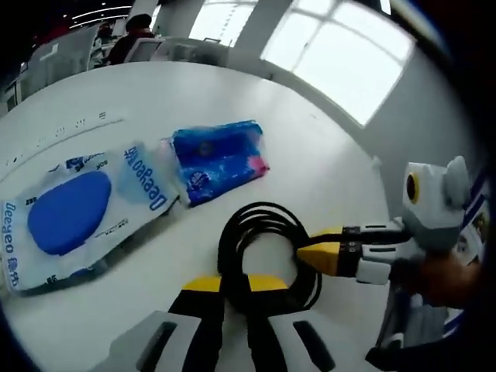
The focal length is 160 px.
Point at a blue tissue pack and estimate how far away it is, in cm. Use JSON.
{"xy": [219, 158], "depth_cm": 18.8}
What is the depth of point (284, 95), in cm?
71.2
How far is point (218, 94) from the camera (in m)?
0.378
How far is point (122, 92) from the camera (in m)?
0.245
